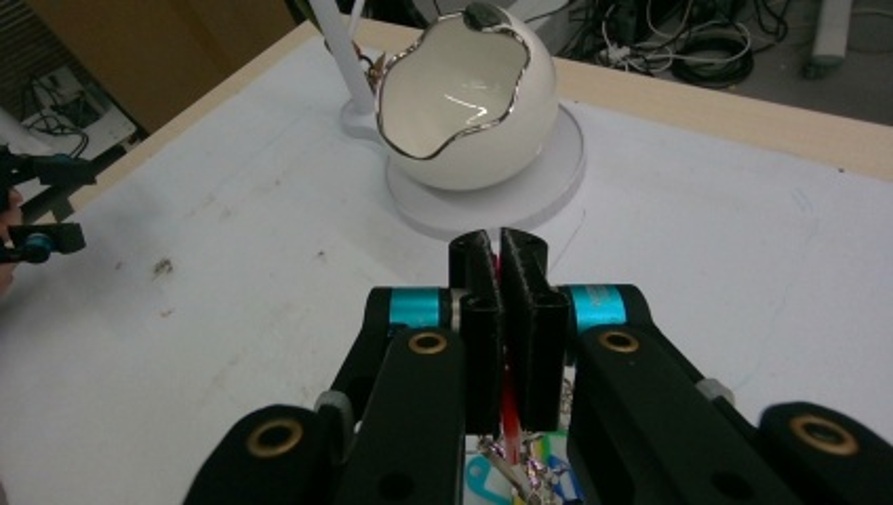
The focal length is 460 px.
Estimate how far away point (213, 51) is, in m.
1.750
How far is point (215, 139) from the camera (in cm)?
51.2
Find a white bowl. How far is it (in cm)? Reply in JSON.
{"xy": [466, 97], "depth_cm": 37.5}
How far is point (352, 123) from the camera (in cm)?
44.7
